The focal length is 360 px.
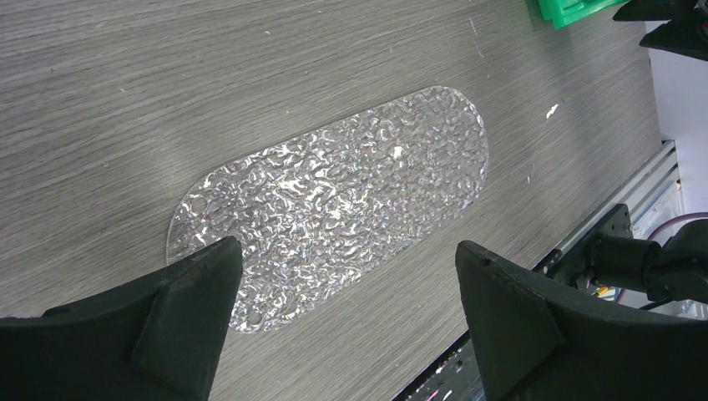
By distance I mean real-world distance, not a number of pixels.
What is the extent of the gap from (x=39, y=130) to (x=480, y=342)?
226 mm

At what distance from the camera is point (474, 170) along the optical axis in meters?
0.348

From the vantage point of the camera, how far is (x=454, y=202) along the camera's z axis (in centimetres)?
33.5

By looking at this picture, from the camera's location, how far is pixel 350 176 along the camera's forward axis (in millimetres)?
276

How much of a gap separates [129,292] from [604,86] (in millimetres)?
578

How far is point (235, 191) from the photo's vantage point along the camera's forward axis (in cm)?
23.2

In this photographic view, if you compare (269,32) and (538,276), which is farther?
(269,32)

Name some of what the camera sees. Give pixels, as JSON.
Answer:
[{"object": "speckled clear oval tray", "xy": [334, 197]}]

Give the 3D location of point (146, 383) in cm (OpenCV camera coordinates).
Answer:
(-4.7, 4.1, 8.1)

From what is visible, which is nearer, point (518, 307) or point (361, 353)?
point (518, 307)

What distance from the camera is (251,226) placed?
0.782ft

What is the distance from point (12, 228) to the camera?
17.7cm

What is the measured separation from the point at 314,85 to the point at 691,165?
68.9 cm

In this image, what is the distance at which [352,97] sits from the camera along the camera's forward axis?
0.905 feet

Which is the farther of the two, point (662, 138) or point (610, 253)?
point (662, 138)

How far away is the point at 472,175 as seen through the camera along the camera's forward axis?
347mm

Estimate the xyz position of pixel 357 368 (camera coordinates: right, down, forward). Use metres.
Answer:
(0.003, 0.132, 0.287)
